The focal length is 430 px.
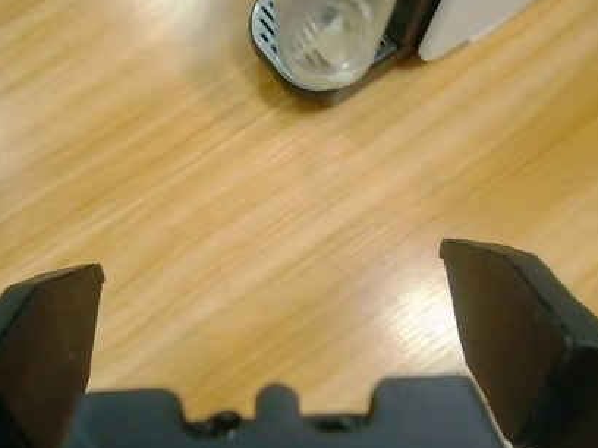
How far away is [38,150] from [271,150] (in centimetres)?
15.6

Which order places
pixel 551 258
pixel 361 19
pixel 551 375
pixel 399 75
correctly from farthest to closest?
1. pixel 399 75
2. pixel 551 258
3. pixel 361 19
4. pixel 551 375

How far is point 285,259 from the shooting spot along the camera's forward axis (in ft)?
0.925

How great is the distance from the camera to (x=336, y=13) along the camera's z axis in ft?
0.801

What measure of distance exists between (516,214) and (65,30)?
338mm

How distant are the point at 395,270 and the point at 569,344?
0.699 feet

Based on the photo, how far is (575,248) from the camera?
303 millimetres

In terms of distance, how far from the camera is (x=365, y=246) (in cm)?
29.0

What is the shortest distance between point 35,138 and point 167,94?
0.307 ft

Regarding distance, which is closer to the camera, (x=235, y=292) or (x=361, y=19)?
(x=361, y=19)

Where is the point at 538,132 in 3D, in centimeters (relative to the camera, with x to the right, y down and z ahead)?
(16.6, -6.2, 33.0)

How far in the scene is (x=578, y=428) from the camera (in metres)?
0.076

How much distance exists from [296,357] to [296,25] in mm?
189

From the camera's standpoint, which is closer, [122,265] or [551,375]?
[551,375]

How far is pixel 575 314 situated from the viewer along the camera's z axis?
8.0cm

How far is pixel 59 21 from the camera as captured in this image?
325 mm

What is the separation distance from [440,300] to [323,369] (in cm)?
8.8

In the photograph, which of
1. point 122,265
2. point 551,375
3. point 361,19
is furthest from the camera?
point 122,265

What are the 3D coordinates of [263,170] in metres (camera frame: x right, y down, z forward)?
(-0.025, -0.035, 0.301)

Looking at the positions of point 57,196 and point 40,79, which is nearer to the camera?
point 57,196

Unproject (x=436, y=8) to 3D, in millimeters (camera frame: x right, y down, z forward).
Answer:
(80, -126, 289)

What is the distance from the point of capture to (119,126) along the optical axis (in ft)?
0.993

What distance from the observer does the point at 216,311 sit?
26.6cm
